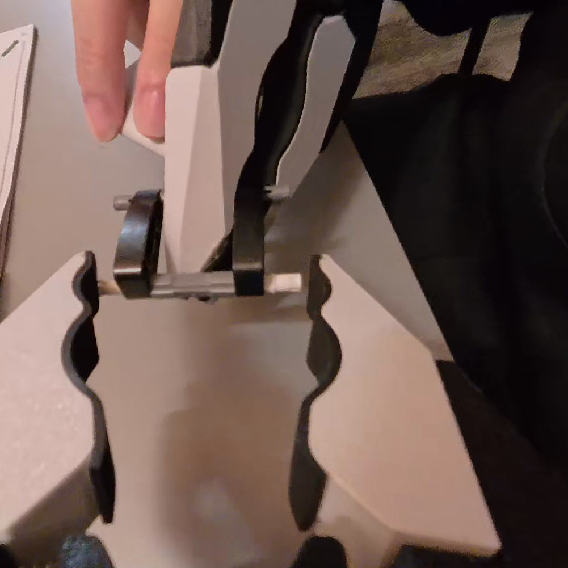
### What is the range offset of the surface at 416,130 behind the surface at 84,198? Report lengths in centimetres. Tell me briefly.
Something like 7.9 centimetres.

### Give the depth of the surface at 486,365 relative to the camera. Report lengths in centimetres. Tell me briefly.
Maybe 22.2 centimetres.

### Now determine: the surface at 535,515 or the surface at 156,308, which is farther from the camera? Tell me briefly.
It would be the surface at 156,308.

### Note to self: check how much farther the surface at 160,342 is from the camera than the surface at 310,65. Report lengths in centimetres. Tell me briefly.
My estimate is 4.3 centimetres.

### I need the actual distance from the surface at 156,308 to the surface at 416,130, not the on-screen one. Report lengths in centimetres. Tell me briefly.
Around 20.4 centimetres, point to point.

